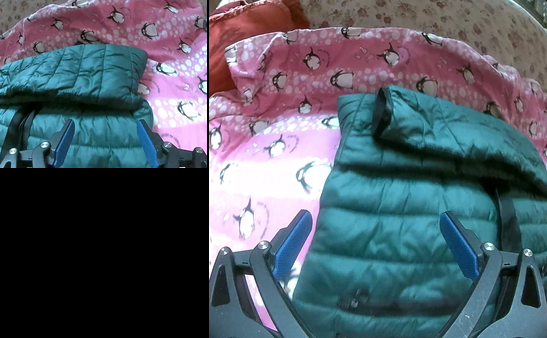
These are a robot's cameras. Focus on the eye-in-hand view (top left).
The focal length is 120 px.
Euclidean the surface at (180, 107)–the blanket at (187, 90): 6 centimeters
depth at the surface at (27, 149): 14 centimeters
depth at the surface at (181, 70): 27 centimeters
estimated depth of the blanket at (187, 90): 22 centimeters
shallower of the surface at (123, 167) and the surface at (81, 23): The surface at (123, 167)
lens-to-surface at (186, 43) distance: 28 centimeters
